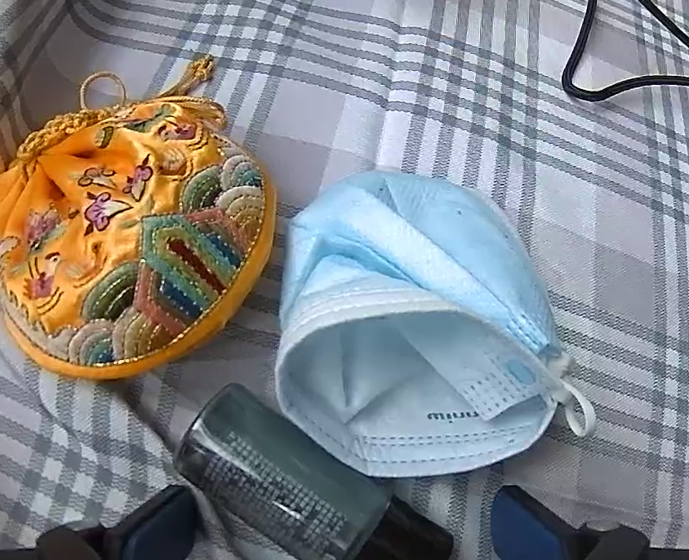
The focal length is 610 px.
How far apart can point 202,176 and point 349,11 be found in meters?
0.129

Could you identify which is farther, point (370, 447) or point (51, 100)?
point (51, 100)

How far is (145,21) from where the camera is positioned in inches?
8.93

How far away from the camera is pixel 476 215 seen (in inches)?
5.98

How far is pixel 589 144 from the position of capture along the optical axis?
221 mm

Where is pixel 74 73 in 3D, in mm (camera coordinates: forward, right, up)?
(208, -102, 81)

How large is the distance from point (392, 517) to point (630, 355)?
4.06 inches

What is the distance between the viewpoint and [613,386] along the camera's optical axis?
18.1 centimetres

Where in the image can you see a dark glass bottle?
[310, 500]

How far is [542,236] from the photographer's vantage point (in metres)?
0.200

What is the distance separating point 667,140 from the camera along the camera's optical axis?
22.9 centimetres

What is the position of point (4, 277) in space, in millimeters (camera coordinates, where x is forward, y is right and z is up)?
(140, -87, 2)

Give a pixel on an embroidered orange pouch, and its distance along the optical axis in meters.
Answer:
(126, 251), 0.132 meters

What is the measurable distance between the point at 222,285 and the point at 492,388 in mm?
68

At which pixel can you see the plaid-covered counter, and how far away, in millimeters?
[498,79], 227 millimeters

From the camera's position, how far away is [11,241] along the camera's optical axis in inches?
5.76

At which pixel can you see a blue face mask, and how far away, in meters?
[416,316], 0.138 meters

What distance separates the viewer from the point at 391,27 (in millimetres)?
234

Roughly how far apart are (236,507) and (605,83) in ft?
0.725

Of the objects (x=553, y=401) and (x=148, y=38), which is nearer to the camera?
(x=553, y=401)

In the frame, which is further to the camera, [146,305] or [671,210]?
[671,210]
